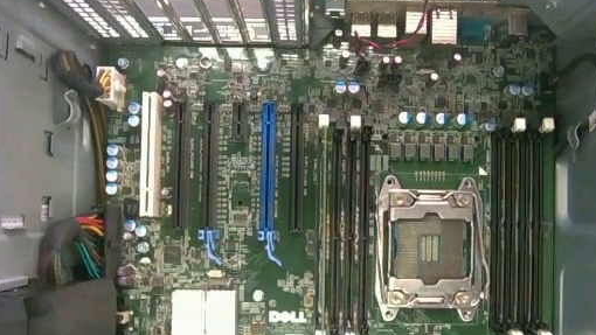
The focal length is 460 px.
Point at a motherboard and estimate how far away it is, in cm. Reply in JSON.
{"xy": [338, 207], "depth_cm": 33.2}
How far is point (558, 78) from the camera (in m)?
0.328
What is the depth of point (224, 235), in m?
0.332
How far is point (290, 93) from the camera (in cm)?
33.5
